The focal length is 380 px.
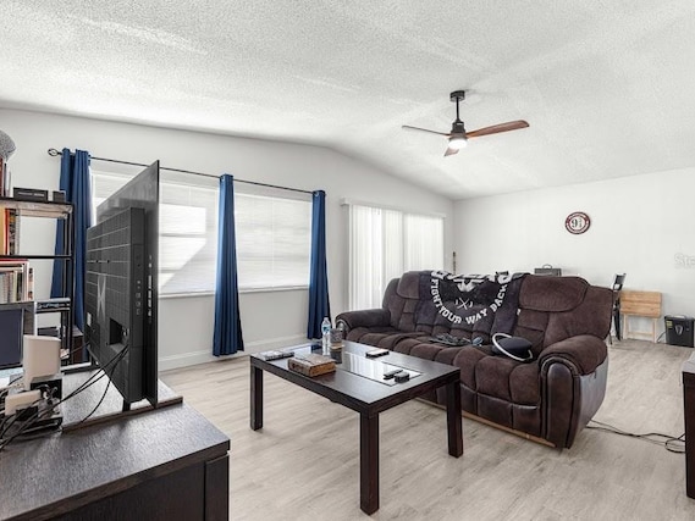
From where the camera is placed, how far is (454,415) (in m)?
2.11

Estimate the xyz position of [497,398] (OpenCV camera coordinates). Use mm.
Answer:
(956, 876, 2351)

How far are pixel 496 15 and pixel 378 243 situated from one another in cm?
369

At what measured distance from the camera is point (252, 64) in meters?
2.75

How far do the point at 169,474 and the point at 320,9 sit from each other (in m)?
2.42

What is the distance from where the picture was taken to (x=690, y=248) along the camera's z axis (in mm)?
4660

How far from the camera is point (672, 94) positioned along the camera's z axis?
316 centimetres

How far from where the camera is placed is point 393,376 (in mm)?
2046

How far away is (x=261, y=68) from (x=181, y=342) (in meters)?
2.80

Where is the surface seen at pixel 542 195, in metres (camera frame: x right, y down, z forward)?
(3.18, -1.05, 6.00)

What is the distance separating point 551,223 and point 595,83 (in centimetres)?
318

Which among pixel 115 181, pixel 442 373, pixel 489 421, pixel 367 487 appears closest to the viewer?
pixel 367 487

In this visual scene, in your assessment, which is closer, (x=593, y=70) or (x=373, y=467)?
(x=373, y=467)

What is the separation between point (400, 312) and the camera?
372cm

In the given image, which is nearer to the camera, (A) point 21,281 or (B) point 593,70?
(A) point 21,281

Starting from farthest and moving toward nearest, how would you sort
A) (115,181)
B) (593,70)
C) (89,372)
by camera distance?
(115,181), (593,70), (89,372)

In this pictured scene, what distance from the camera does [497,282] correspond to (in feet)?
10.5

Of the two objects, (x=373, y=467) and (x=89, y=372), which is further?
(x=373, y=467)

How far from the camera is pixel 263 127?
4.07m

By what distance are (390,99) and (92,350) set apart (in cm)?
314

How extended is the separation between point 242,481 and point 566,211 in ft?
19.0

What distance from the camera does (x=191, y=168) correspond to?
410 cm

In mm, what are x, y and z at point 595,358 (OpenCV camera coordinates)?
(1484, 584, 2192)
